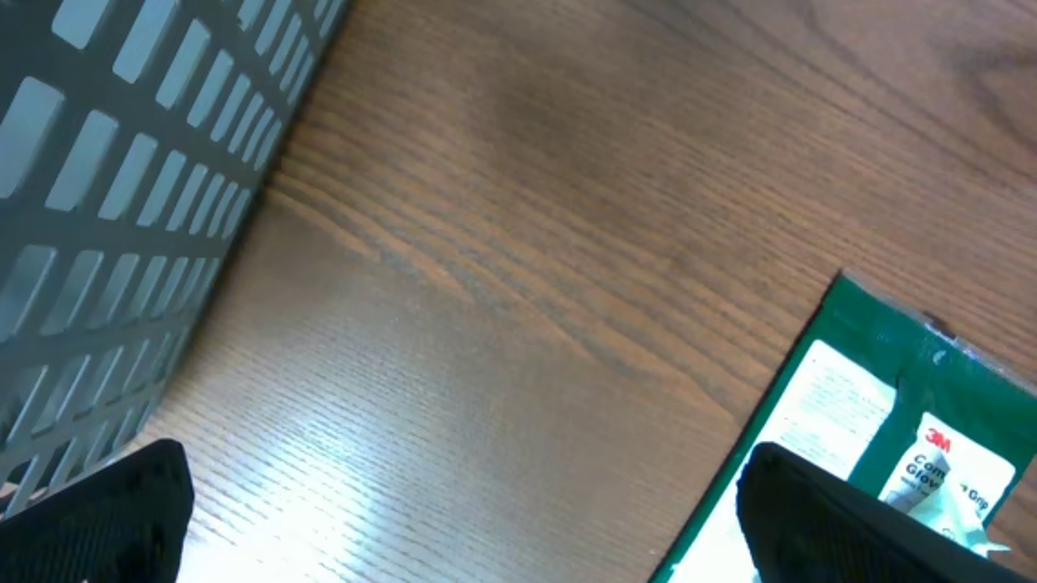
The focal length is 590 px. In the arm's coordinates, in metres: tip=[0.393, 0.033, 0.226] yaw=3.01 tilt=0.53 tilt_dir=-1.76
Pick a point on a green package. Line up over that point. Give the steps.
Green package: at (888, 404)
Spot straight below the gripper: (443, 358)
Error right in the image ≈ 0.246 m
Error up in the image ≈ -0.023 m
Image right, in the arm's axes = (cos(yaw), sin(yaw)) = (cos(3.01), sin(3.01)) = (-0.991, 0.131)
Image up, in the arm's axes = (-sin(yaw), cos(yaw)) = (-0.131, -0.991)
Move = error right · image right + error up · image up = 0.246 · (-0.991, 0.131) + (-0.023) · (-0.131, -0.991) = (-0.241, 0.055) m
New position = tip + move = (0.393, 0.033) + (-0.241, 0.055) = (0.152, 0.088) m
Length of the move = √((-0.241)² + 0.055²) = 0.247 m
Lined up before moving (within 0.02 m)? 0.247 ≥ 0.02, so no
